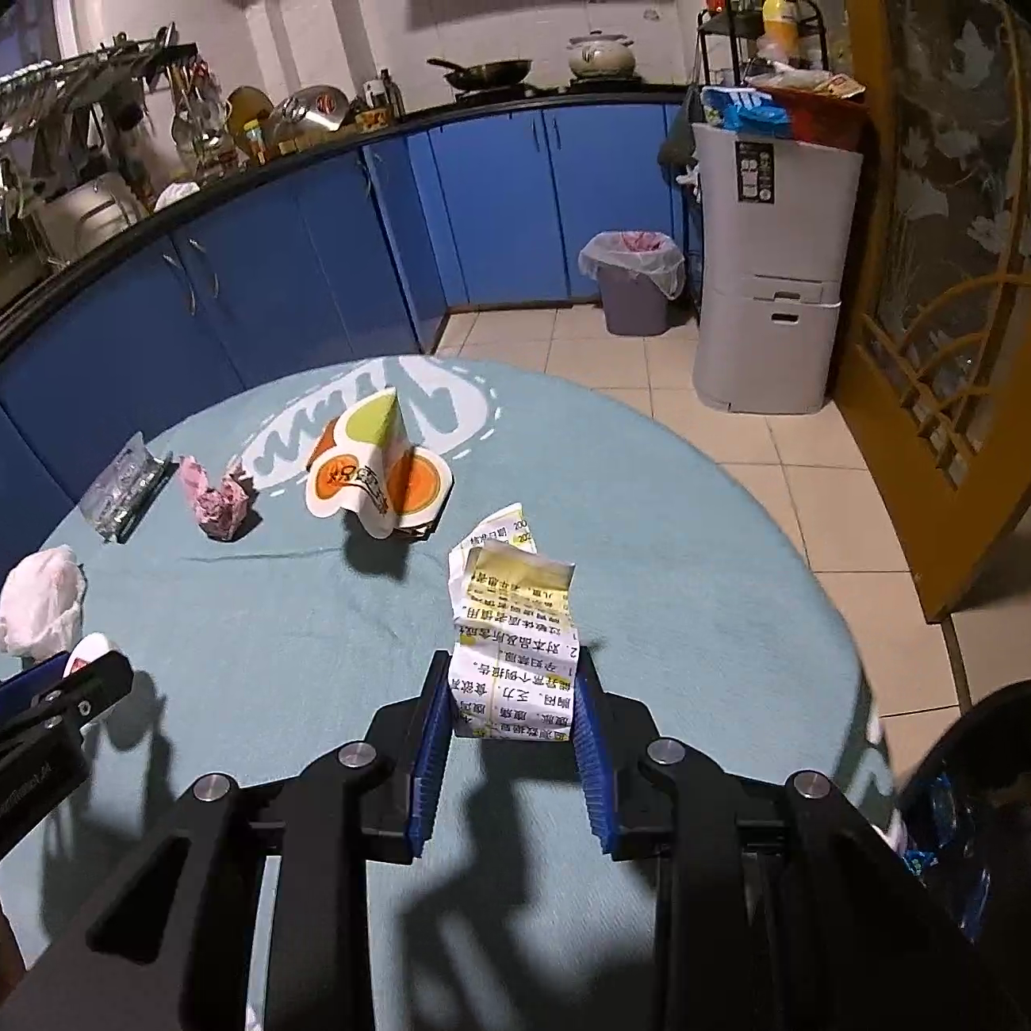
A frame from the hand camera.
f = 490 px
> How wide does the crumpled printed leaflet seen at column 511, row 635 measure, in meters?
~0.028 m
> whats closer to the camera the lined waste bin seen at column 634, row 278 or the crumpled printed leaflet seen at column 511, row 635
the crumpled printed leaflet
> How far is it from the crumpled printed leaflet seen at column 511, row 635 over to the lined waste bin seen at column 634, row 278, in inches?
~56.2 in
